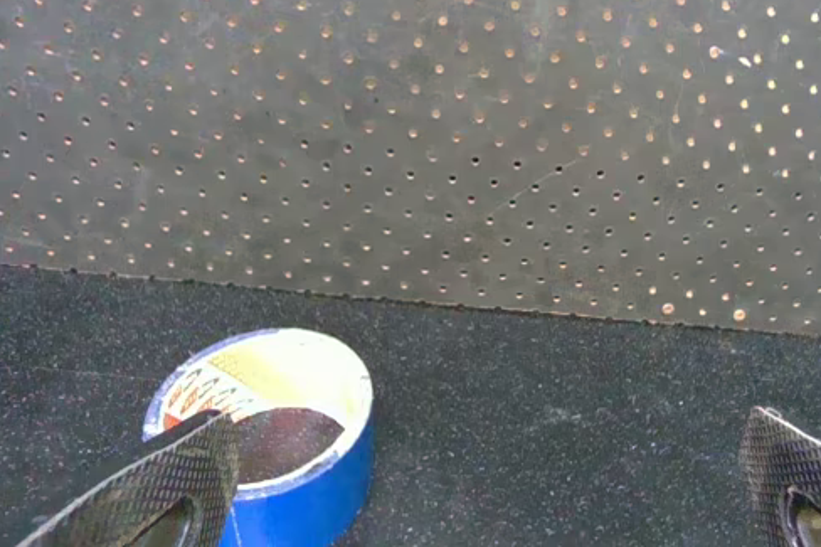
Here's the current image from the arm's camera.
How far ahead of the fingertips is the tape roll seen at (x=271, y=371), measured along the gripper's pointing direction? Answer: 13.7 centimetres
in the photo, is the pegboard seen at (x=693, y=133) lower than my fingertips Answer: No
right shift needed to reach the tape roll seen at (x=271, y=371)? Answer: No
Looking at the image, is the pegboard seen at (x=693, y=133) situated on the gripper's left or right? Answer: Right
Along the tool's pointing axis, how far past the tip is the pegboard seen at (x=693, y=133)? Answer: 25.1 centimetres
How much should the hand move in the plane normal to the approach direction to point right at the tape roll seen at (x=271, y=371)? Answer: 11.2 centimetres to the left, then 10.9 centimetres down
